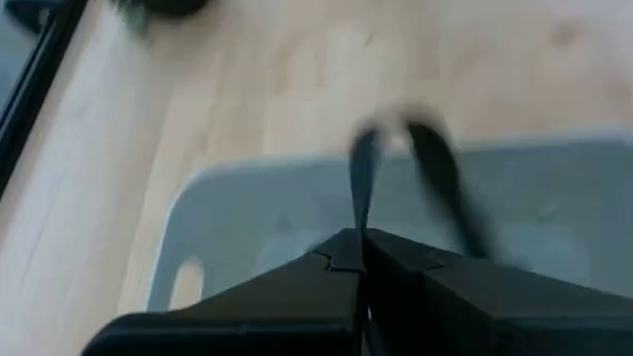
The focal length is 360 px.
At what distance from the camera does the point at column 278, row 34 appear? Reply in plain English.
The depth is 30.9 centimetres.
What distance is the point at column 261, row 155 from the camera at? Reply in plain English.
It's roughly 26.0 centimetres from the lens.
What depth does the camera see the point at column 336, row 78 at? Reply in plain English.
The point at column 336, row 78 sits about 27.0 centimetres away.
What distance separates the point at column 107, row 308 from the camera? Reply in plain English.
Roughly 24.5 centimetres.
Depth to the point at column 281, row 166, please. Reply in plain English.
Looks like 15.4 centimetres.
